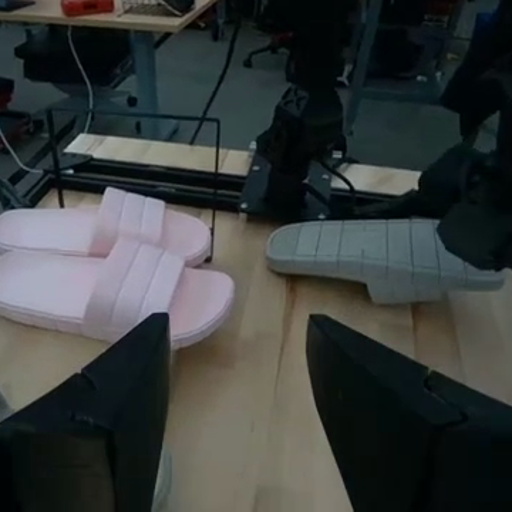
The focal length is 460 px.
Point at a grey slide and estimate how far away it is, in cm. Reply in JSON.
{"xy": [388, 255], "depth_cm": 49.4}
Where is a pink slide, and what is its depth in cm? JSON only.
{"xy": [76, 232], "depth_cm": 51.6}
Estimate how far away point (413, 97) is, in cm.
247.0
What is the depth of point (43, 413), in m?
0.062
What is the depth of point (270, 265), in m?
0.561
